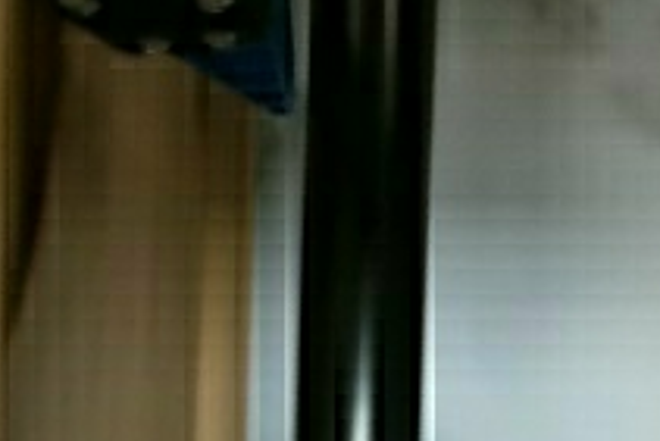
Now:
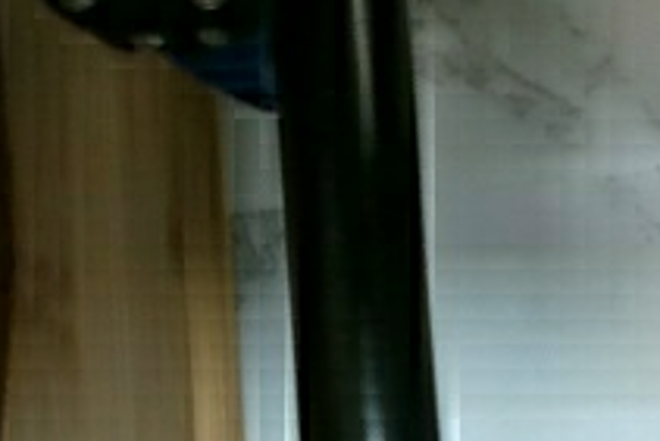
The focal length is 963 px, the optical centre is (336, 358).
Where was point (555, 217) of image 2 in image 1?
[561, 121]
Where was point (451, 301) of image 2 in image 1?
[454, 193]
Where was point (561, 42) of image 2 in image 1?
out of view
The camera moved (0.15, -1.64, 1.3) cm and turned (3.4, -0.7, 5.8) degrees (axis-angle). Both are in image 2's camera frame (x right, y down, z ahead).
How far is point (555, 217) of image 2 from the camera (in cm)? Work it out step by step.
Same point in image 1: (561, 121)
Lens distortion: small
Corrected for the turn = (561, 121) rotated by (-3.4, 0.7, -5.8) degrees = (548, 158)
Shift in y = 158 − 217 = -59 px
Pixels from centre = 158 − 358 = -200 px
Depth = (focal length × move down − pixels from centre × move ahead) / shift = (963 × (-1.64) − (-200) × 1.3) / (-59) = (-1579.32 − (-260)) / (-59) = -1319.32 / (-59) = 22.4 cm
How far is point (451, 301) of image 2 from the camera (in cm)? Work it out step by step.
Same point in image 1: (454, 193)
Lens distortion: small
Corrected for the turn = (454, 193) rotated by (-3.4, 0.7, -5.8) degrees = (451, 239)
Shift in y = 239 − 301 = -62 px
Pixels from centre = 239 − 358 = -119 px
Depth = (focal length × move down − pixels from centre × move ahead) / shift = (963 × (-1.64) − (-119) × 1.3) / (-62) = (-1579.32 − (-154.7)) / (-62) = -1424.62 / (-62) = 23.0 cm
